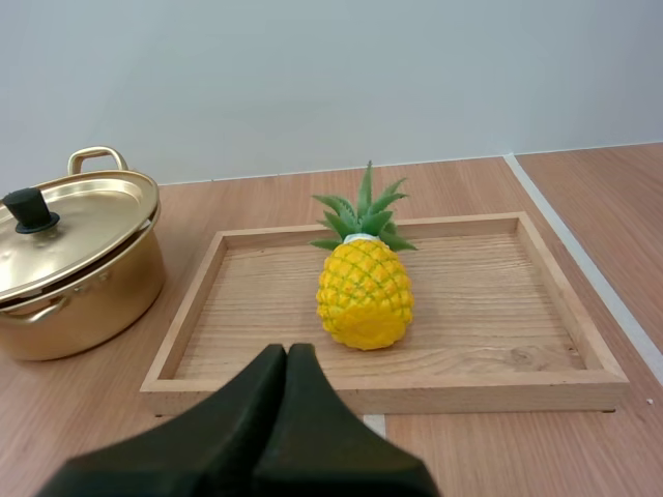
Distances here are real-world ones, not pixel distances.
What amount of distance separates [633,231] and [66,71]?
55.8 cm

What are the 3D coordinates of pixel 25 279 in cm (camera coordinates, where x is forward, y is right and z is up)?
(24.6, -19.1, -1.6)

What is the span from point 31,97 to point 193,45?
0.20 meters

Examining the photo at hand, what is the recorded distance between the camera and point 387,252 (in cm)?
24.8

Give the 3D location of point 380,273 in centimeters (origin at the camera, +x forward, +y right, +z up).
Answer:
(23.1, 2.7, -1.2)

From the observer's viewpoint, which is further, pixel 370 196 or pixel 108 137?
pixel 108 137

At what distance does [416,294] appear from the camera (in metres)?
0.29

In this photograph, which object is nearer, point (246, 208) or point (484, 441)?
point (484, 441)

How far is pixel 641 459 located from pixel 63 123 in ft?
1.90

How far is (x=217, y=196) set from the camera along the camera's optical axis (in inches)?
18.08

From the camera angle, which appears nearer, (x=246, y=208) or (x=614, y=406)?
(x=614, y=406)

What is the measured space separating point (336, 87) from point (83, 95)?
0.897ft

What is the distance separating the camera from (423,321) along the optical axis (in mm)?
266

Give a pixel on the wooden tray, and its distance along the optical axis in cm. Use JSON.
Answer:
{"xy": [487, 300], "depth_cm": 27.3}

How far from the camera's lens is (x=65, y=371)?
278 millimetres

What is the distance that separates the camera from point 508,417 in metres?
0.21

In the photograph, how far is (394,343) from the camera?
0.26m

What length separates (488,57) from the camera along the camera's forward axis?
39.1 cm
